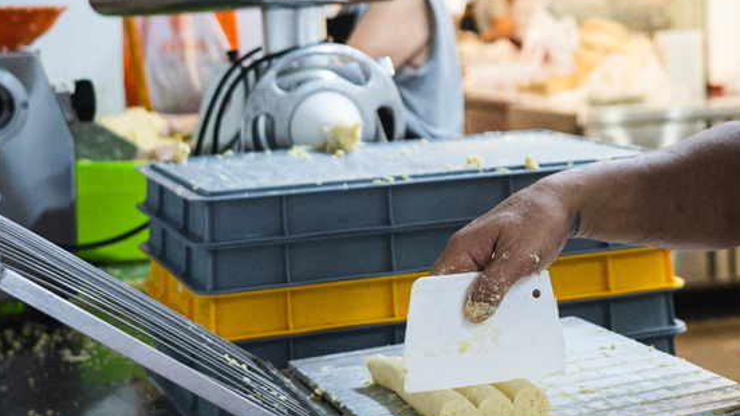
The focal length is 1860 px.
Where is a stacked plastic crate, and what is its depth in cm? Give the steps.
Pixel: (363, 243)
Edges: (149, 255), (664, 251)
Span in pixels = √((664 − 149)² + (255 − 251)²) = 515 px
Real span ≈ 56.3 cm
Distance from the camera = focal length × real span / span in pixels = 1860 × 56.3 / 515 = 203.3 cm
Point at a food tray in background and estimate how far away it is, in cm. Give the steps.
Pixel: (389, 297)
Edges: (158, 301), (669, 273)
Span in pixels = √((669 − 158)² + (301 − 273)²) = 512 px
Real span ≈ 55.8 cm
Distance from the camera = focal length × real span / span in pixels = 1860 × 55.8 / 512 = 202.7 cm
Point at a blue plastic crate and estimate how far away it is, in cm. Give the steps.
Pixel: (396, 334)
Edges: (165, 392), (672, 305)
Span in pixels = √((672 − 165)² + (392 − 305)²) = 514 px
Real span ≈ 55.7 cm
Distance from the camera = focal length × real span / span in pixels = 1860 × 55.7 / 514 = 201.6 cm
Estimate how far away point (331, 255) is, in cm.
200.5
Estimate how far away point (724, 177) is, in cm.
204.5
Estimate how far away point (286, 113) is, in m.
2.43
